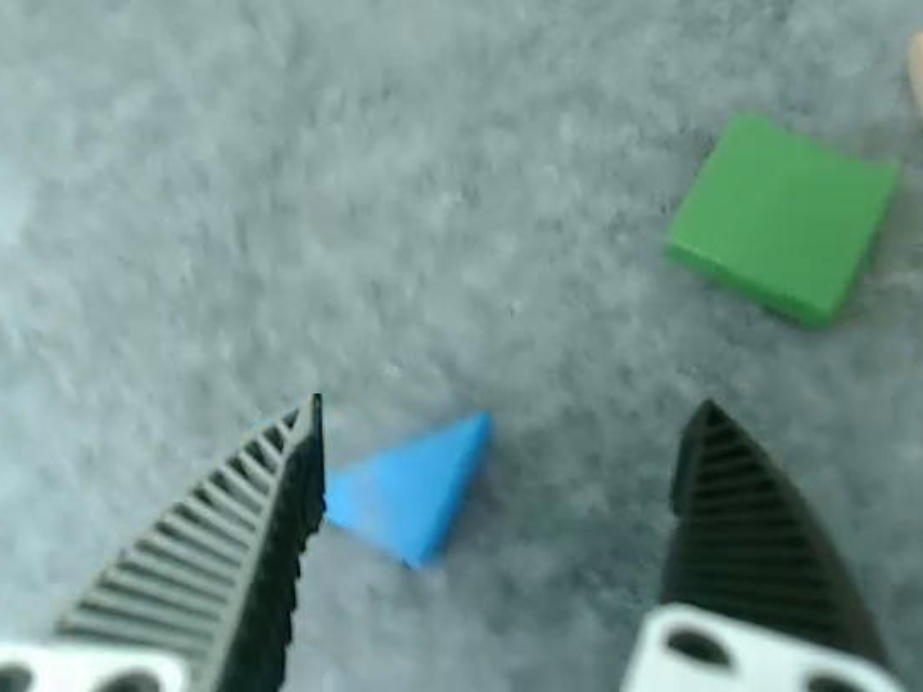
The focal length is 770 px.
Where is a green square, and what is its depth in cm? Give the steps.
Location: (784, 217)
Endpoints: (744, 292), (818, 143)
Span in pixels = √((818 − 744)² + (292 − 143)²) = 166 px
Actual span ≈ 3.0 cm
Depth = focal length × actual span / span in pixels = 770 × 3.0 / 166 = 13.9 cm
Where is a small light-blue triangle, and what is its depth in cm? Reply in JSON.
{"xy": [411, 485], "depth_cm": 13.2}
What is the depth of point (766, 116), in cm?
15.8
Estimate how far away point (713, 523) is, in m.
0.094
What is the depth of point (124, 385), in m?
0.164
